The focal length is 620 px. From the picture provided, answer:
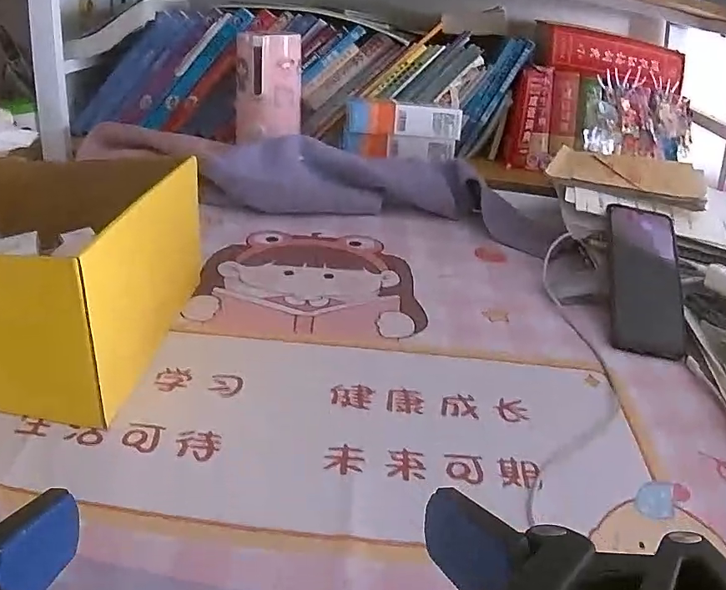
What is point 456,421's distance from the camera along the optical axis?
39.5cm

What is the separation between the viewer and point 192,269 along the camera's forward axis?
505 mm

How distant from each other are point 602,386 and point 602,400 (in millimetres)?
18

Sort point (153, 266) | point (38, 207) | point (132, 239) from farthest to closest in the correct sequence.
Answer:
point (38, 207) → point (153, 266) → point (132, 239)

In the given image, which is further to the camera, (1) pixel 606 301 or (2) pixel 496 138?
(2) pixel 496 138

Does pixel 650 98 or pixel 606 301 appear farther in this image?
pixel 650 98

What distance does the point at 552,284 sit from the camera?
0.579 m

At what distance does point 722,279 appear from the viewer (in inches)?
19.57

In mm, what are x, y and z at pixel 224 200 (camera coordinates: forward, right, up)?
(707, -158, 111)

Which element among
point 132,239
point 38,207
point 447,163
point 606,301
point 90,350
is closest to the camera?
point 90,350

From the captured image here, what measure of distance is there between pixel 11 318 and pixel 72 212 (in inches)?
8.24

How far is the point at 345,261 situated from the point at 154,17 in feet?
1.565

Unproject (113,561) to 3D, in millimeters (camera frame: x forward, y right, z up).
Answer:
(265, -118, -129)

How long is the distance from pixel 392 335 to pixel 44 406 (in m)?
0.261

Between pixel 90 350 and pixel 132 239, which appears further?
pixel 132 239

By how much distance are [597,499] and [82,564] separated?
290mm

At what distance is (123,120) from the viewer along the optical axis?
0.827m

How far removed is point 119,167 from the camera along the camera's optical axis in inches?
18.81

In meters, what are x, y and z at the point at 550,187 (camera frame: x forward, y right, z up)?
(0.782, 0.247, 0.141)

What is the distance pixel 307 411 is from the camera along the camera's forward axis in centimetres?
38.7

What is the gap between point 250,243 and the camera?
24.25 inches

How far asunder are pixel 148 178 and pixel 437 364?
0.889 feet

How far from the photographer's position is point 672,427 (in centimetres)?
40.7
